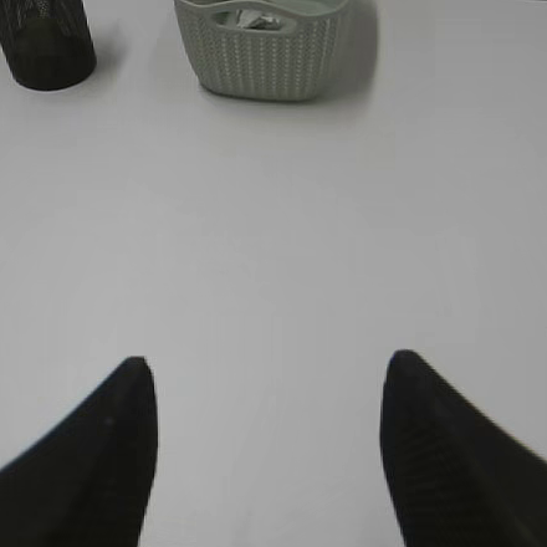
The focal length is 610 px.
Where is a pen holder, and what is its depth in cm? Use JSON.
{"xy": [40, 42], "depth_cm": 51.7}
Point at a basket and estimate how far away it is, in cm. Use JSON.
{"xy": [264, 55], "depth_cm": 49.1}
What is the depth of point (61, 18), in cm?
51.2
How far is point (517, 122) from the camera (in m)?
0.515
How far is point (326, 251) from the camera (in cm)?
42.7
